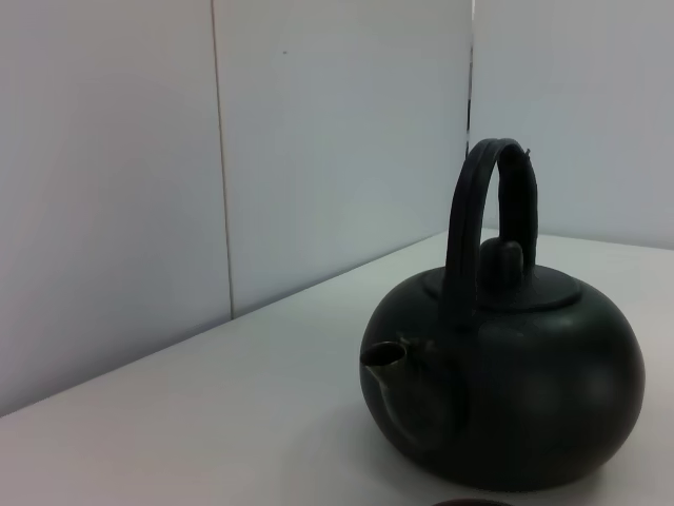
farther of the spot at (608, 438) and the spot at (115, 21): The spot at (115, 21)
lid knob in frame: Yes
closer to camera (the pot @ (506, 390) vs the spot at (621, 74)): The pot @ (506, 390)
